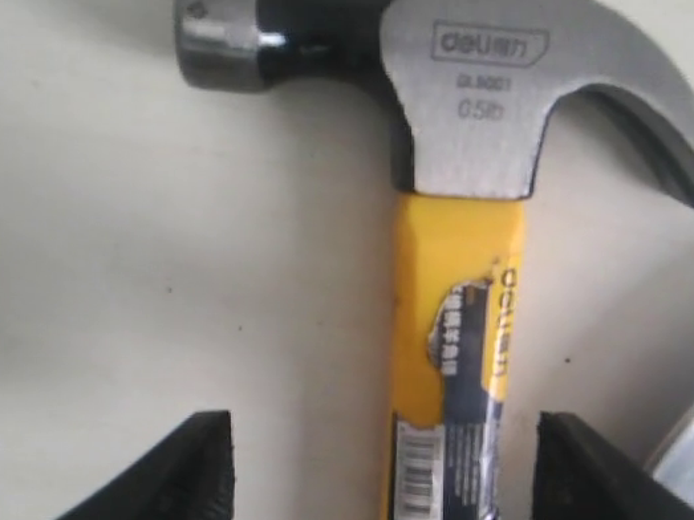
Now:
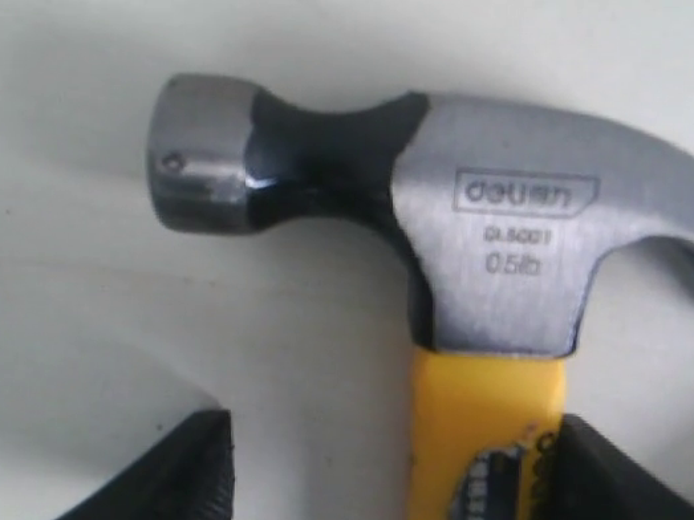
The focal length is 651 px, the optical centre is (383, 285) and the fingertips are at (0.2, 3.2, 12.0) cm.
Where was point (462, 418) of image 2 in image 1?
[438, 254]
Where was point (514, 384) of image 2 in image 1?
[481, 223]
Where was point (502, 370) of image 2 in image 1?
[471, 210]
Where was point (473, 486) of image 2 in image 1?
[448, 316]
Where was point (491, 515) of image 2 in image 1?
[464, 343]
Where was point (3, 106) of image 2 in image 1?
out of view
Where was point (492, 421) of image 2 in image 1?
[464, 257]
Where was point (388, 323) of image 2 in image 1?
[371, 192]
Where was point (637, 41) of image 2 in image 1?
out of view
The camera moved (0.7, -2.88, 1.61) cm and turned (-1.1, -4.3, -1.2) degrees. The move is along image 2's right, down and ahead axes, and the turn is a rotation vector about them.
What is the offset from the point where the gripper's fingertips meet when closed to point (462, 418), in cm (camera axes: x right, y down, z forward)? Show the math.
Same point in image 1: (438, 254)
Lens distortion: small
Corrected for the turn = (438, 254) rotated by (1.1, 4.3, 1.2) degrees = (488, 243)
Shift in y = 243 − 418 = -175 px
Pixels from centre = 243 − 285 = -42 px
Depth = (focal length × move down − pixels from centre × move ahead) ÷ shift = (651 × (-2.88) − (-42) × 1.61) ÷ (-175) = (-1874.88 − (-67.62)) ÷ (-175) = -1807.26 ÷ (-175) = 10.3 cm
Right of the camera = (x − centre x) × depth ÷ focal length = (462 − 383) × 10.3 ÷ 651 = 1.2 cm
Down from the camera = (y − centre y) × depth ÷ focal length = (418 − 285) × 10.3 ÷ 651 = 2.1 cm
From the fingertips = (right, down, depth) − fingertips = (1.2, 2.1, 10.3) − (0.2, 3.2, 12.0) = (1.0, -1.1, -1.7) cm
Between the fingers? maybe
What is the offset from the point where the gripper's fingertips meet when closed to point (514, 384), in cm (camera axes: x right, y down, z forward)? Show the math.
Same point in image 1: (481, 223)
Lens distortion: small
Corrected for the turn = (481, 223) rotated by (1.1, 4.3, 1.2) degrees = (533, 212)
Shift in y = 212 − 384 = -172 px
Pixels from centre = 212 − 285 = -73 px
Depth = (focal length × move down − pixels from centre × move ahead) ÷ shift = (651 × (-2.88) − (-73) × 1.61) ÷ (-172) = (-1874.88 − (-117.53)) ÷ (-172) = -1757.35 ÷ (-172) = 10.2 cm
Right of the camera = (x − centre x) × depth ÷ focal length = (514 − 383) × 10.2 ÷ 651 = 2.1 cm
Down from the camera = (y − centre y) × depth ÷ focal length = (384 − 285) × 10.2 ÷ 651 = 1.6 cm
From the fingertips = (right, down, depth) − fingertips = (2.1, 1.6, 10.2) − (0.2, 3.2, 12.0) = (1.9, -1.6, -1.8) cm
Between the fingers? no
